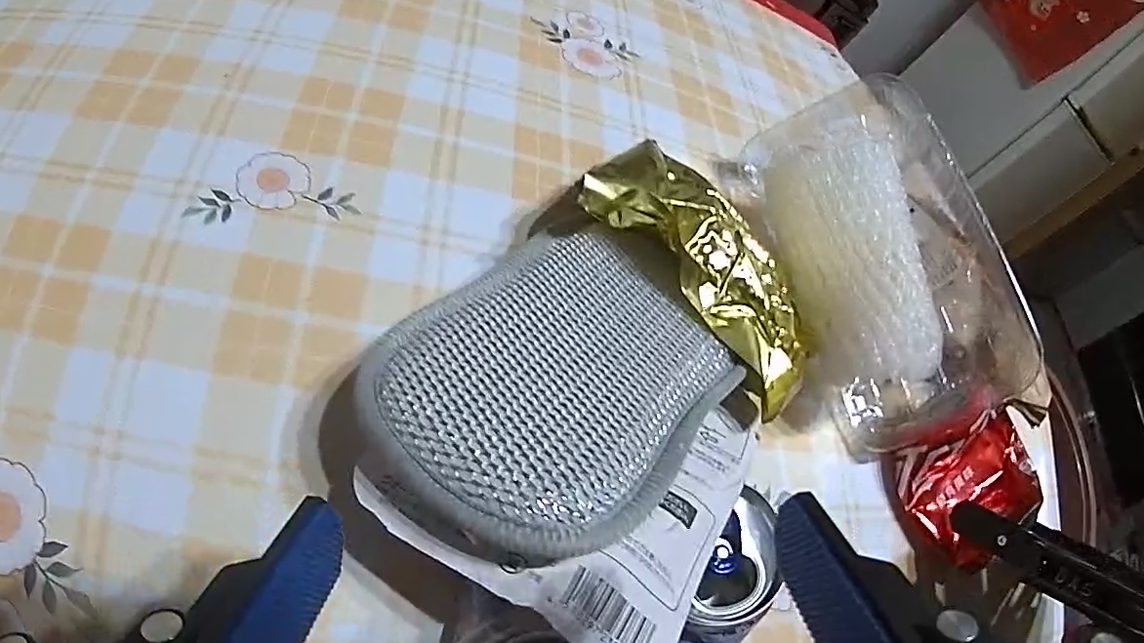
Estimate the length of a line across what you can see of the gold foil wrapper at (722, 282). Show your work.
Actual span ≈ 12.0 cm
Edge pixels: (616, 157), (801, 374)
Span in pixels = √((801 - 616)² + (374 - 157)²) = 285 px
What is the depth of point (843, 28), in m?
1.065
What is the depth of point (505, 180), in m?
0.264
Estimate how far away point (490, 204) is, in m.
0.255
